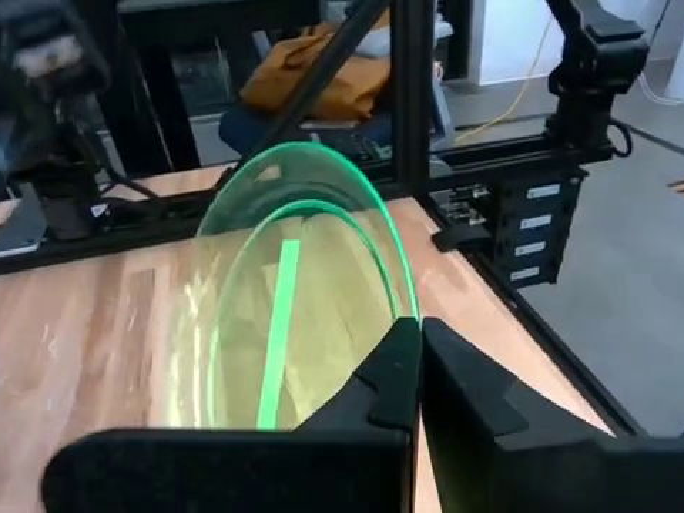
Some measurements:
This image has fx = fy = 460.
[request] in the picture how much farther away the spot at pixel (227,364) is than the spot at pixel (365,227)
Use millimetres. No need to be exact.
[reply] By about 21 mm.
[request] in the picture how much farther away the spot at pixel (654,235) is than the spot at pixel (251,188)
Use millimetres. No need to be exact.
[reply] By about 1468 mm.
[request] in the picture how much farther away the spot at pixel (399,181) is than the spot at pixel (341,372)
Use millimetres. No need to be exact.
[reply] By about 412 mm.
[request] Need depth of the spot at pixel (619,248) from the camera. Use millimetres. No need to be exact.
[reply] Around 1591 mm.
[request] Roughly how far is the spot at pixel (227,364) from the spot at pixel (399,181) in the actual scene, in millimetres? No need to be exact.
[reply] I'd say 420 mm.
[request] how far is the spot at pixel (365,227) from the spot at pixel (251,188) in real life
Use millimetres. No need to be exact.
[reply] Around 54 mm.
